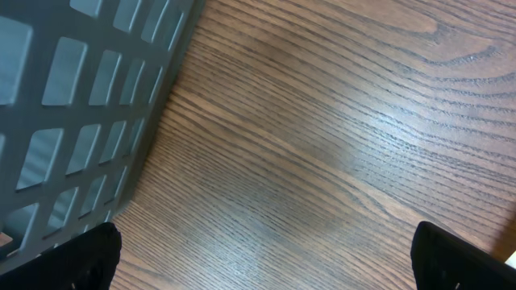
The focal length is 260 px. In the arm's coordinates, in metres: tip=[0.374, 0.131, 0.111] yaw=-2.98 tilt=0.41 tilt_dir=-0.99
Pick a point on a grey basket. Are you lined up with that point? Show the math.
Grey basket: at (92, 51)
Going straight down, the gripper lands at: (284, 175)
Gap right in the picture: about -0.081 m
Gap up in the picture: about 0.074 m
Picture right, in the arm's axes = (cos(yaw), sin(yaw)) = (cos(-2.98), sin(-2.98)) = (-0.987, -0.161)
Picture up, in the arm's axes = (-sin(yaw), cos(yaw)) = (0.161, -0.987)
Move = gap right * picture right + gap up * picture up = -0.081 * (-0.987, -0.161) + 0.074 * (0.161, -0.987) = (0.092, -0.060) m
Target = tip + move = (0.374, 0.131) + (0.092, -0.060) = (0.466, 0.071) m
Distance to move = sqrt(0.092^2 + (-0.060)^2) = 0.110 m
Lined up (within 0.02 m)? 0.110 >= 0.02, so no
